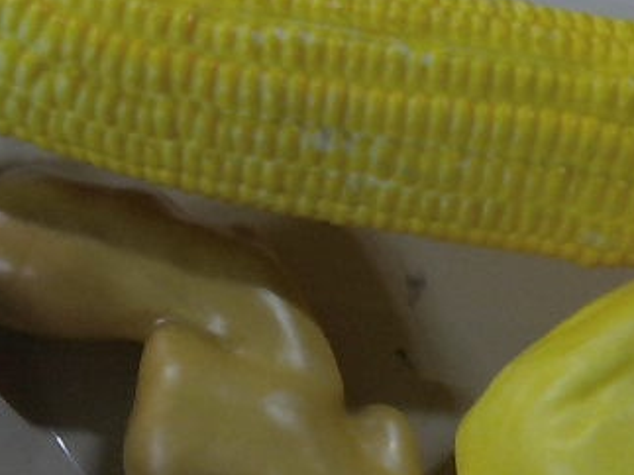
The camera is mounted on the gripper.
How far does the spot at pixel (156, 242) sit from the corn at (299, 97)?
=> Approx. 1.8in
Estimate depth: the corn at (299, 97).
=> Approx. 6.8in
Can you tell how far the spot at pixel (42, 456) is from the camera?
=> Approx. 8.1in
